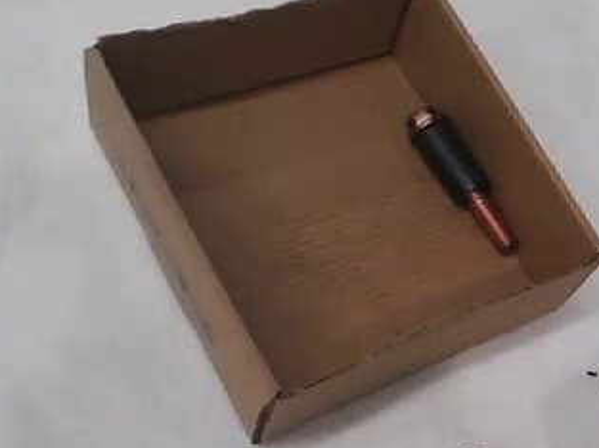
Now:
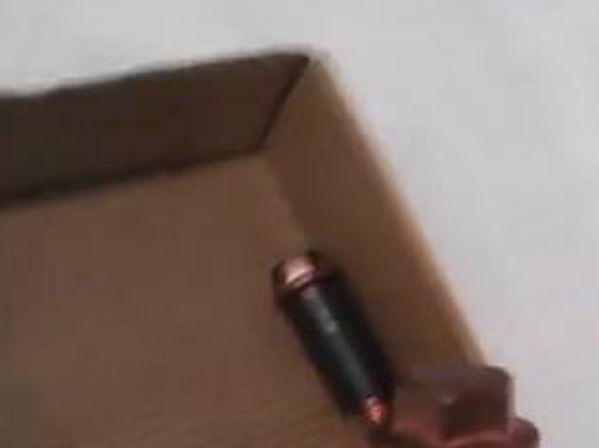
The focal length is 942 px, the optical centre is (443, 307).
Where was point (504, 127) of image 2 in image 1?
[552, 26]
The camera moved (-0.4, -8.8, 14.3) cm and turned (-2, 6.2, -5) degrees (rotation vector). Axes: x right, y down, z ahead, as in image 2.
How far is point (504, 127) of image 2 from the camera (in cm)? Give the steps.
Match in image 1: (552, 26)
Lens distortion: small
Corrected for the turn = (552, 26) rotated by (2, -6.2, 5) degrees = (476, -2)
Shift in y = -2 - 127 = -129 px
Pixels from centre = -2 - 307 = -309 px
Depth = (focal length × move down - pixels from centre × move ahead) / shift = (942 × (-8.8) - (-309) × 14.3) / (-129) = (-8289.6 - (-4418.7)) / (-129) = -3870.9 / (-129) = 30.0 cm
